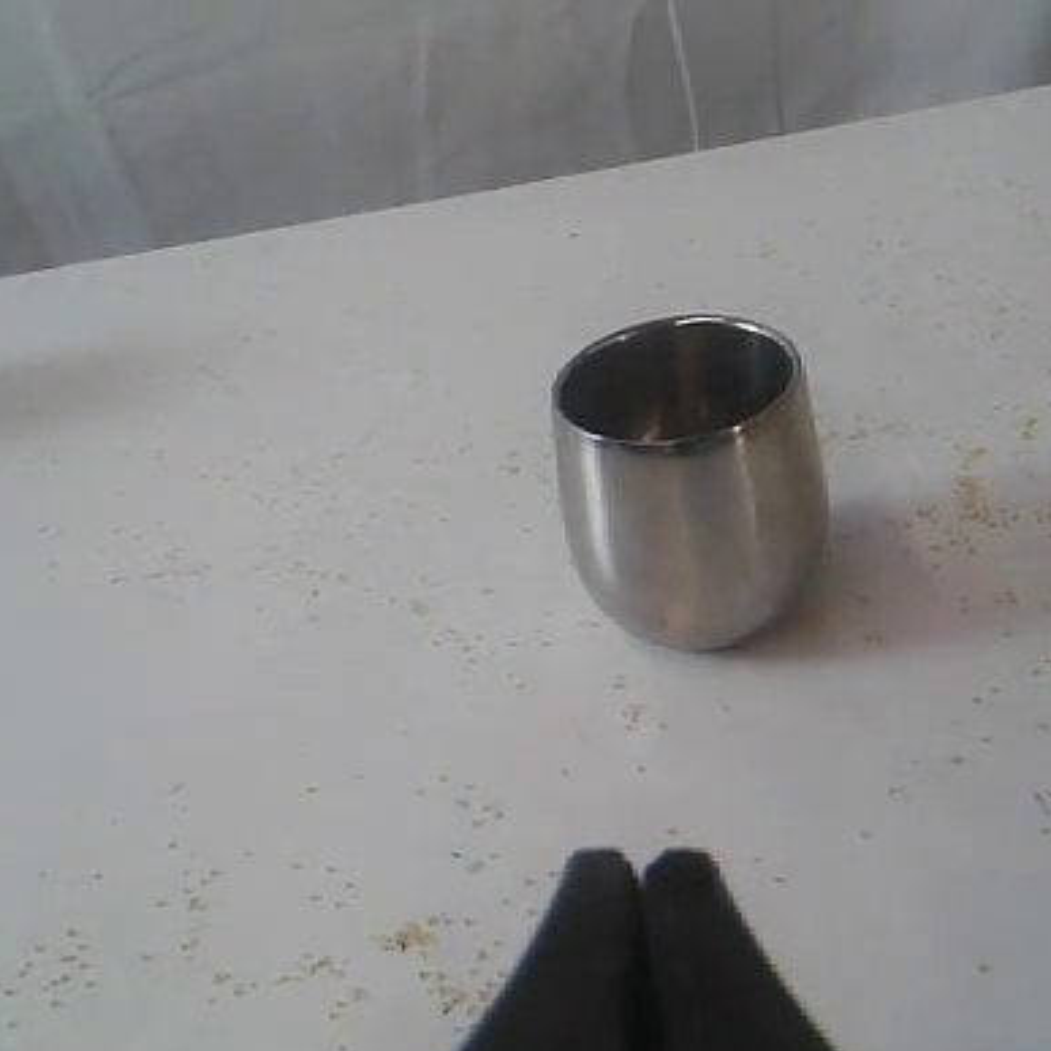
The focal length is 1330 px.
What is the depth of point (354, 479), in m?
0.48
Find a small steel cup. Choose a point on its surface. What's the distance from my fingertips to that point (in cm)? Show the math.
Where the fingertips would meet: pixel (639, 948), depth ≈ 12.0 cm
Small steel cup: pixel (693, 501), depth ≈ 33.2 cm
Forward = object depth - fingertip depth = 33.2 - 12.0 = 21.2 cm
Right of the fingertips ≈ 1.7 cm
Down from the fingertips ≈ -5.5 cm
Distance = sqrt(forward^2 + right^2 + down^2) = sqrt(21.2^2 + 1.7^2 + (-5.5)^2) = 22.0 cm
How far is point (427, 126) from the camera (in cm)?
74.3
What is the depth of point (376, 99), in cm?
73.4
